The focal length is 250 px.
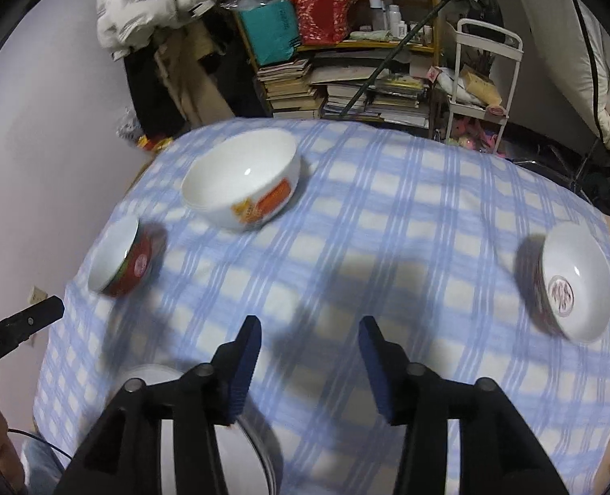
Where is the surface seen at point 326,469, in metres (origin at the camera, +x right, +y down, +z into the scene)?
(0.016, 0.173, 0.138)

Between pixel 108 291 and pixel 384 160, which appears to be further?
pixel 384 160

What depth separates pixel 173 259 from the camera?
0.889 feet

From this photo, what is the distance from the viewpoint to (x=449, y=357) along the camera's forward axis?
0.163 metres

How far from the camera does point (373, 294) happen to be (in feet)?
0.677

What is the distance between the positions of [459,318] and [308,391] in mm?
139

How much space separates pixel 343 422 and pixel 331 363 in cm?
5.0

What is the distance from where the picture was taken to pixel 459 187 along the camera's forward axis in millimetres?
240

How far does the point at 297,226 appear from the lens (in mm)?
254

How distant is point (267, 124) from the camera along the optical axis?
395mm

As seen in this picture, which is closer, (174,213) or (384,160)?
(384,160)

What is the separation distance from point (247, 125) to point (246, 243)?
0.889ft

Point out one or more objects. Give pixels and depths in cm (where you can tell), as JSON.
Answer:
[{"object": "white wire trolley", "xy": [485, 69]}, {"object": "round table", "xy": [391, 240], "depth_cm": 22.9}]

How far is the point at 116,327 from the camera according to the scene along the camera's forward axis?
0.239 metres

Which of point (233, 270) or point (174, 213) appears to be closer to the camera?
point (233, 270)

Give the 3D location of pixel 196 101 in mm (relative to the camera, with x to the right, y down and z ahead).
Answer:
(-466, -634, 870)

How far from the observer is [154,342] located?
0.225 metres

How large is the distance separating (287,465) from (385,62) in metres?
0.939
